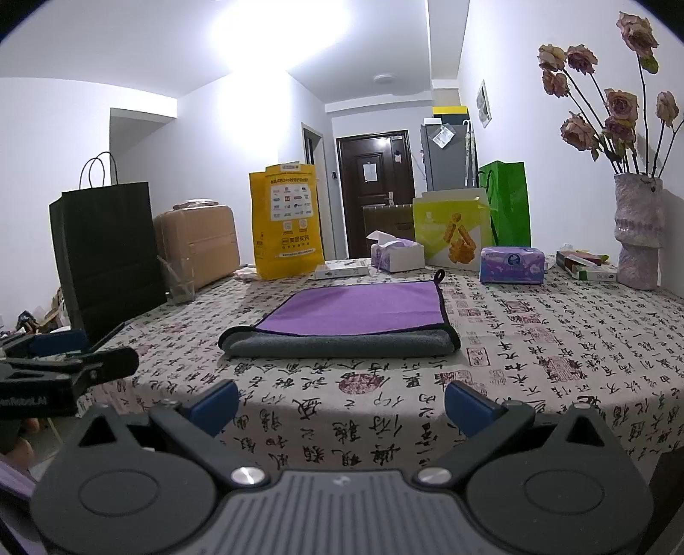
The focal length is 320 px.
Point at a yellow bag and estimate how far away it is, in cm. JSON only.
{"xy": [286, 228], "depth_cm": 80.1}
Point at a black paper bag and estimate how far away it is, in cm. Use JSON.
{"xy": [103, 230], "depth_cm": 53.8}
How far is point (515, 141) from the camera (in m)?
1.507
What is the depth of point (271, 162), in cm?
290.8
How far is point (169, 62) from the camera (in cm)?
205.6
